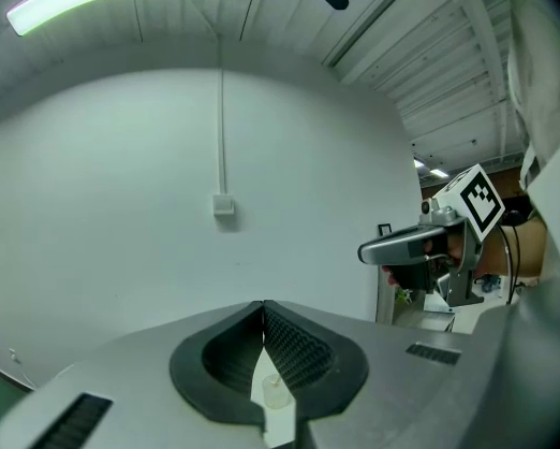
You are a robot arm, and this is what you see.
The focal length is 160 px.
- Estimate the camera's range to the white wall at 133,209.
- 51.9 centimeters
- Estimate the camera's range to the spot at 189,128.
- 62.6 centimeters
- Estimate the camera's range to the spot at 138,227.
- 52.6 centimeters
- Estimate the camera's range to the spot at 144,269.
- 52.5 centimeters
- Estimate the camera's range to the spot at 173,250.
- 58.0 centimeters
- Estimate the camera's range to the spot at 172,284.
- 56.8 centimeters
